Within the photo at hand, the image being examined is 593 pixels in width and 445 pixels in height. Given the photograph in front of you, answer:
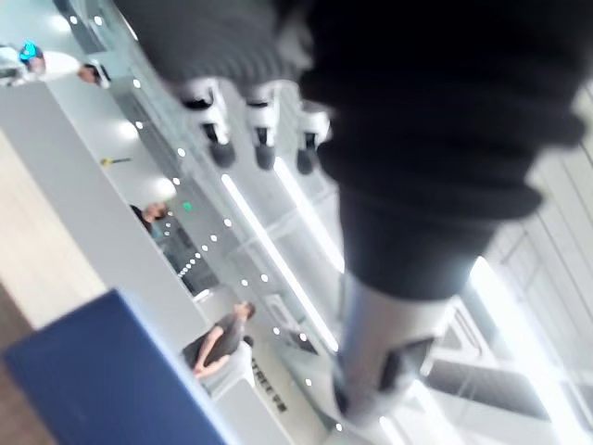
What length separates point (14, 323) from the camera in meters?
0.116

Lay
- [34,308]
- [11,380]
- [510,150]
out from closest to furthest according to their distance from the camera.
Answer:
1. [510,150]
2. [11,380]
3. [34,308]

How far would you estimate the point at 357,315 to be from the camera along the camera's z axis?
77 millimetres

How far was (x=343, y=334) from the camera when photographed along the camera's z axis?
9.3cm

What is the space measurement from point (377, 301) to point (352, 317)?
25 millimetres

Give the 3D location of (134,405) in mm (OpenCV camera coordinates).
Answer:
(-60, 64, 100)

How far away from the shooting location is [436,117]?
4.6 centimetres

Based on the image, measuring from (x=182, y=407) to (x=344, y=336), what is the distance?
0.067m

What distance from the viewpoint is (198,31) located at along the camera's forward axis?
7.1 cm

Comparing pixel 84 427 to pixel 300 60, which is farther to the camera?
pixel 84 427

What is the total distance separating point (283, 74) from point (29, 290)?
17.6cm

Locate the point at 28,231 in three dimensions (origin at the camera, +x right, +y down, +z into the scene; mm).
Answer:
(-239, 3, 244)

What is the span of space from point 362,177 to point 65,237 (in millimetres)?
491

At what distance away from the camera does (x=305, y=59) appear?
0.062 m

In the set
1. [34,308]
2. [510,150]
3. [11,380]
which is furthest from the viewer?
[34,308]

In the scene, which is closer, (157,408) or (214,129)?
(157,408)

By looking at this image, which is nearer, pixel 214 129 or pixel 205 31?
pixel 205 31

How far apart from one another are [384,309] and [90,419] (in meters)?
0.109

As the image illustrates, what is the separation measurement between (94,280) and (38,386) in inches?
14.38

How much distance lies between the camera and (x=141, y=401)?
0.101 metres

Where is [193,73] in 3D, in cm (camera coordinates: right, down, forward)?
(-3.1, -4.3, 7.9)

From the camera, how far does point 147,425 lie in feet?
0.325

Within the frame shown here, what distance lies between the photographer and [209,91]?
0.092m
